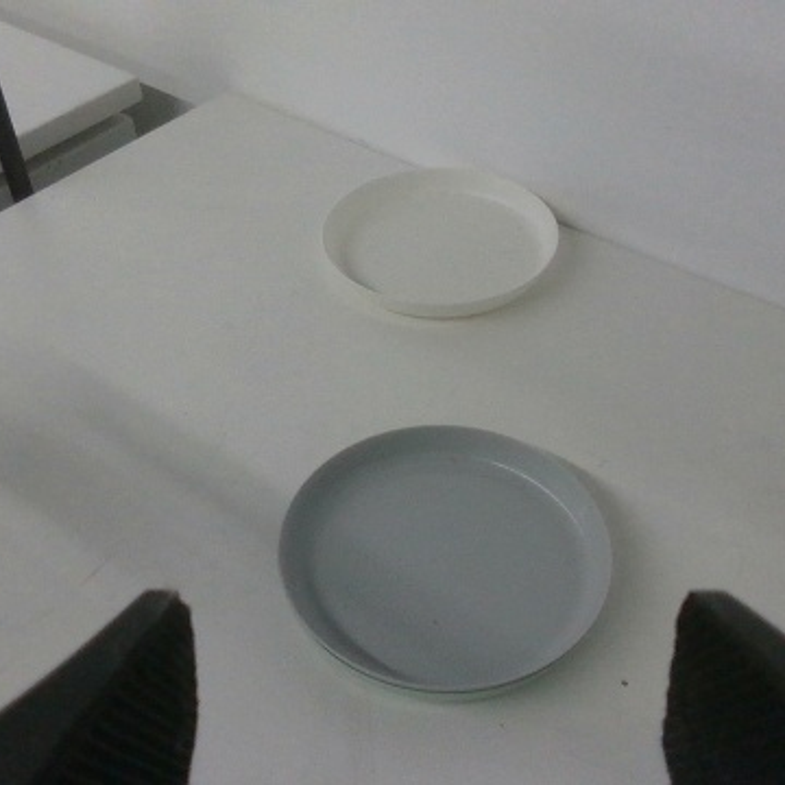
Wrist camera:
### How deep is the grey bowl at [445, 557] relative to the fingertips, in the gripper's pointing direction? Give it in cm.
39.5 cm or so.

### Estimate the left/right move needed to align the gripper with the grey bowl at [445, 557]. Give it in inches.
1.2 in to the right, roughly.

